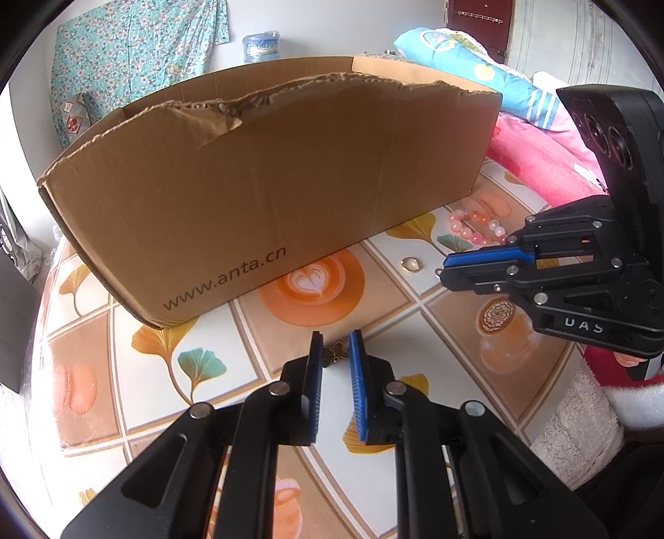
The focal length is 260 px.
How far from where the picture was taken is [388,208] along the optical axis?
16.8 centimetres

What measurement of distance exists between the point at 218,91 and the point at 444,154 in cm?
24.6

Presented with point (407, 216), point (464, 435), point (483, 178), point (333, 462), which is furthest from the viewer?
point (483, 178)

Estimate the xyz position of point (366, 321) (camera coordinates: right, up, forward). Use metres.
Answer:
(0.019, -0.024, 0.141)

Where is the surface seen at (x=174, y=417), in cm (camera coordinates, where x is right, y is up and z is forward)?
(-8.3, -7.2, 10.0)

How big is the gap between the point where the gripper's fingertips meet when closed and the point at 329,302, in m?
0.028

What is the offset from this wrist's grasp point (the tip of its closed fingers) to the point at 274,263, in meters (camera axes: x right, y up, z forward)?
(-0.033, 0.044, 0.014)

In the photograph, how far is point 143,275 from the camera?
9.6 centimetres

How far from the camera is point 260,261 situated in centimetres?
13.7

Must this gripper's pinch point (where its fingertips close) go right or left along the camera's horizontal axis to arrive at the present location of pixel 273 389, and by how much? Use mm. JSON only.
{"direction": "left", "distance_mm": 19}

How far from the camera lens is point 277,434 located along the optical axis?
0.209ft

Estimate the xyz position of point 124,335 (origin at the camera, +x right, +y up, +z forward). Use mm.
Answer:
(-139, -37, 125)

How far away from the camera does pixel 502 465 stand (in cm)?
4.4

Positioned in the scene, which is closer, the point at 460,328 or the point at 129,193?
the point at 129,193

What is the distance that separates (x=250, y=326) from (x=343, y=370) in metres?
0.057

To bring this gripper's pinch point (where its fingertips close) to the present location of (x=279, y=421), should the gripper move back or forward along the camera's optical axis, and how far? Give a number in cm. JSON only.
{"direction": "back", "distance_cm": 6.2}

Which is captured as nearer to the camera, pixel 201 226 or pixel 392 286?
pixel 201 226

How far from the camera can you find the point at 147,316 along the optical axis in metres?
0.113

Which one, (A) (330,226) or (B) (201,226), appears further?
(A) (330,226)

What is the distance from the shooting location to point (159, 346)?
12.4 centimetres

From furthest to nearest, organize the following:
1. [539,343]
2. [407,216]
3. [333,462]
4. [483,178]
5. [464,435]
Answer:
[483,178], [407,216], [539,343], [333,462], [464,435]

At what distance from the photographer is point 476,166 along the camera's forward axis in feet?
0.635

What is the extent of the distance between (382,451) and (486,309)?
0.362ft

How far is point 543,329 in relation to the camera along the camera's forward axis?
0.268 ft

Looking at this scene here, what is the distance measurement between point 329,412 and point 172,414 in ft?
0.274

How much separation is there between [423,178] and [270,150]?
11.6 cm

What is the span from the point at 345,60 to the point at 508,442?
1.289 ft
